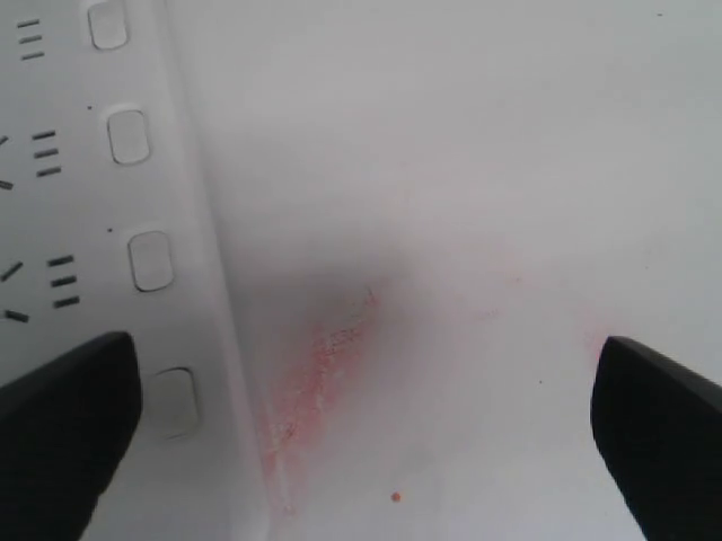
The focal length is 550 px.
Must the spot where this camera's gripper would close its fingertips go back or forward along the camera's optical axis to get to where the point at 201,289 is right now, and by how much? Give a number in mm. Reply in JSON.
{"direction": "forward", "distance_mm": 45}

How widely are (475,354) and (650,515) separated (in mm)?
91

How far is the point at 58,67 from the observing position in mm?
180

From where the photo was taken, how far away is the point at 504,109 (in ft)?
0.700

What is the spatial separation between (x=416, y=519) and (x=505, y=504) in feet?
0.095

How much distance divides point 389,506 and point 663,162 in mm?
158

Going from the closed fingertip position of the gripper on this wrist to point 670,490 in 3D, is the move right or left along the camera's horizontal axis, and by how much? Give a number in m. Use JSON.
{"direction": "right", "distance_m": 0.051}

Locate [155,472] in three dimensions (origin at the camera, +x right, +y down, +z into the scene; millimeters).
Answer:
(-55, 61, 152)

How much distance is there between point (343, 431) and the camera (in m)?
0.184

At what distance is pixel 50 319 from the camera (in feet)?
0.526

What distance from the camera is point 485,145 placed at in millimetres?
210

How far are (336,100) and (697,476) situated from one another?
0.166 m

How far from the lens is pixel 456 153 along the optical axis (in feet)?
0.684

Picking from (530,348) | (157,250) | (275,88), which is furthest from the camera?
(275,88)

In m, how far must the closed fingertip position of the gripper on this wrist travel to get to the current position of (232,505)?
0.060

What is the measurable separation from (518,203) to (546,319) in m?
0.043

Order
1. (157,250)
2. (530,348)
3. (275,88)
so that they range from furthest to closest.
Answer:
(275,88)
(530,348)
(157,250)

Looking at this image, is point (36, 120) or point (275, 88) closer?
point (36, 120)

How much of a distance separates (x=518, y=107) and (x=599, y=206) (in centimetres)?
4.8

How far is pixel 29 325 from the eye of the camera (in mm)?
160

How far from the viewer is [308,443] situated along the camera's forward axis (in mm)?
183

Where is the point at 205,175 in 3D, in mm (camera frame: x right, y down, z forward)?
(-56, -26, 202)

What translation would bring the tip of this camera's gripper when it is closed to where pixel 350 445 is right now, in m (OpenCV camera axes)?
(-0.005, 0.032, 0.063)

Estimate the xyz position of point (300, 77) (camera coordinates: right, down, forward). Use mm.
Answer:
(-23, -65, 214)

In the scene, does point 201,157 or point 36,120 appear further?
point 201,157

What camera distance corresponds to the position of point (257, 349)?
0.189 metres

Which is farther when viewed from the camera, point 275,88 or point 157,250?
point 275,88
